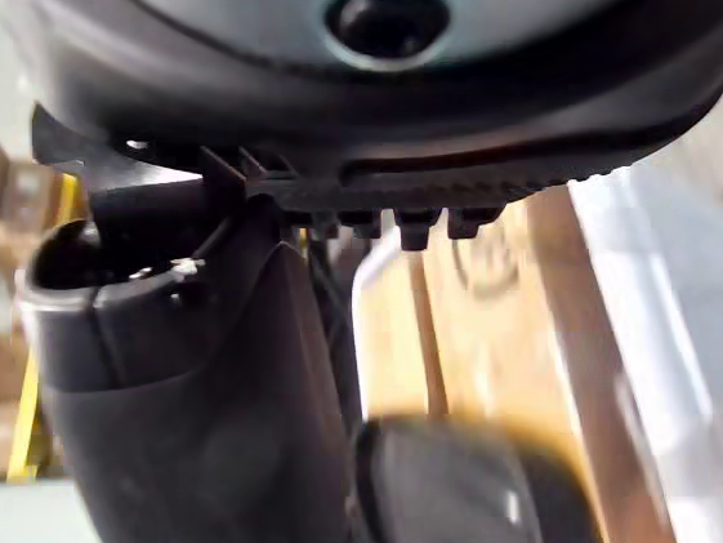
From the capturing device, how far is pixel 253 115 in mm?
49

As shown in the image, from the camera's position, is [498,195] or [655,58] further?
[498,195]

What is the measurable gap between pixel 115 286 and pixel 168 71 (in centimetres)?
2.7

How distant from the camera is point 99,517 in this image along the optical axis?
6.4cm

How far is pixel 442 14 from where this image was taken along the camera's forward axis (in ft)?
0.14

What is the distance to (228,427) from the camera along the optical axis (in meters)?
0.06

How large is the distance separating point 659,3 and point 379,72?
31mm

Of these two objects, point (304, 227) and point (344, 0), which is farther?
point (304, 227)

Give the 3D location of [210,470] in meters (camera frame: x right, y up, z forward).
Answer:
(-0.024, -0.031, 0.060)

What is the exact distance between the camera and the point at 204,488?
6.0 cm

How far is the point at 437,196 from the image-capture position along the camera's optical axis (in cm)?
6.7

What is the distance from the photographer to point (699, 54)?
0.05m

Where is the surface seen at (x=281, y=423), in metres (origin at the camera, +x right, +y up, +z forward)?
(-0.014, -0.026, 0.065)

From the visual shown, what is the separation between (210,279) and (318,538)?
5.7cm

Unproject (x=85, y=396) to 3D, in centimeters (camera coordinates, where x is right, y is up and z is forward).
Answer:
(-3.9, -1.8, 5.4)

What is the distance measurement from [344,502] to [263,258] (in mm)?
57

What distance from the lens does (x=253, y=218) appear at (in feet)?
0.20

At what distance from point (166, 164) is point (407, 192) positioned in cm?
3.7

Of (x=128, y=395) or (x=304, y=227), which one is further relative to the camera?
(x=304, y=227)

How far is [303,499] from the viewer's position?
71 millimetres
